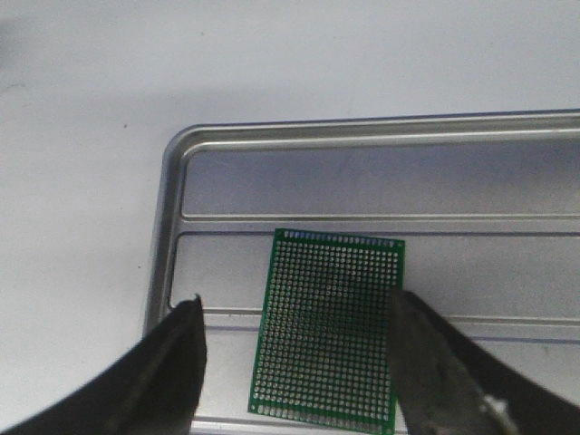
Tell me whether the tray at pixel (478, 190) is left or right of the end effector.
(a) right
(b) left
a
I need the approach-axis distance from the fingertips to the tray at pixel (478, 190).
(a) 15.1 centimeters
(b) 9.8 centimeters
b
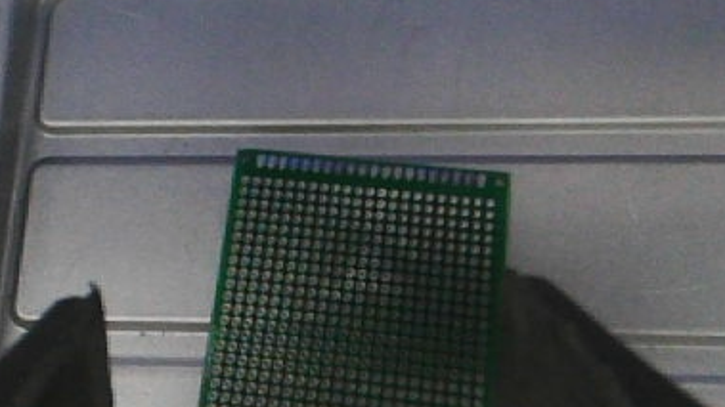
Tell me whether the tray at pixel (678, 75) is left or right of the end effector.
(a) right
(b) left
a
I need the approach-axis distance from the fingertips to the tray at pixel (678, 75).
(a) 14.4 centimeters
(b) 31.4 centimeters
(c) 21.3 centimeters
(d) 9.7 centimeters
d
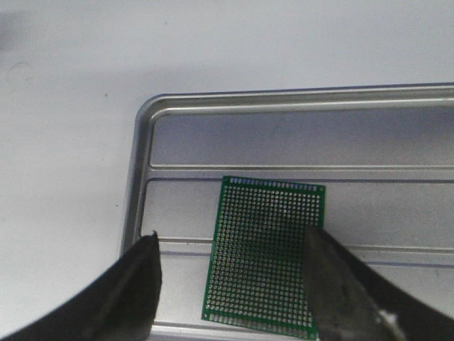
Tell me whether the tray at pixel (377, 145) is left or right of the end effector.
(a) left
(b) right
b
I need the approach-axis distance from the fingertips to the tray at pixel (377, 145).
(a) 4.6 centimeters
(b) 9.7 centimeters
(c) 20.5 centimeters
b
